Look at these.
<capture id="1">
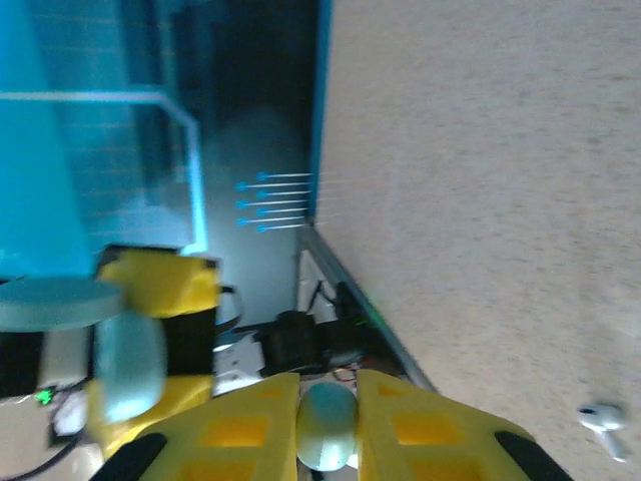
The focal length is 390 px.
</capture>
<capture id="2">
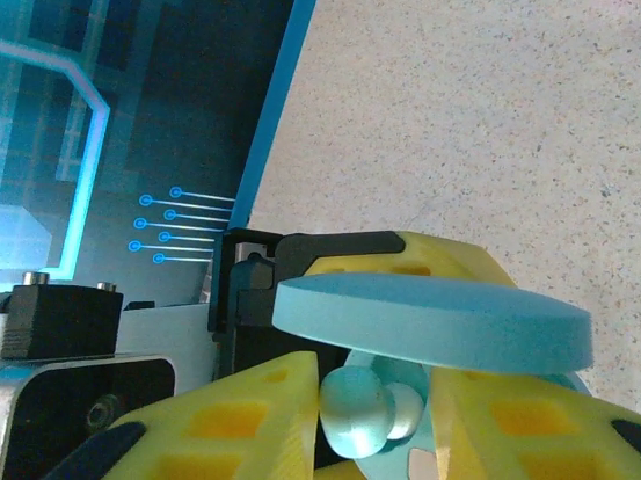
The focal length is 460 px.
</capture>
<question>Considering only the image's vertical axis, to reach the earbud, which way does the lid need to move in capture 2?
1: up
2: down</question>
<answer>2</answer>
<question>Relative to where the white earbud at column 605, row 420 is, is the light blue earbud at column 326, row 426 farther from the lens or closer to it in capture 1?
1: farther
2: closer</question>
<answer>2</answer>
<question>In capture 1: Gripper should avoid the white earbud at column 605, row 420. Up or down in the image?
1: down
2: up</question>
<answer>2</answer>
